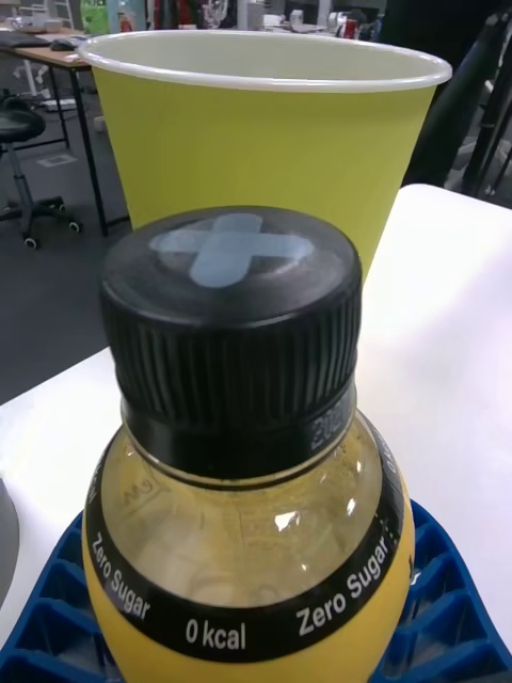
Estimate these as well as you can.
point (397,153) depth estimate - 21.6 cm
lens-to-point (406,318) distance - 43.4 cm
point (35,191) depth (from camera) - 235.4 cm
